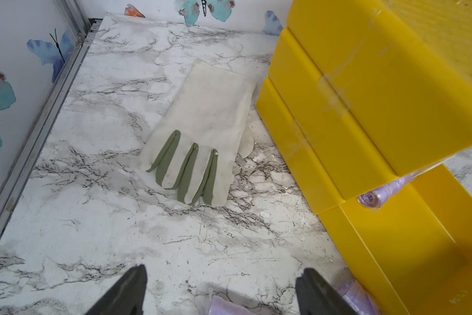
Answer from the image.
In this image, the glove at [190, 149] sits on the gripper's left.
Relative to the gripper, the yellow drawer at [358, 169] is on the right.
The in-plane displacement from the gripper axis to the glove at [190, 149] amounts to 5 centimetres to the left and 5 centimetres down.
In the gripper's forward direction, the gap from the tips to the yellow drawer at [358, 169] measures 12 centimetres.
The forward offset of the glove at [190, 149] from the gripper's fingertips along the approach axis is 24 centimetres.
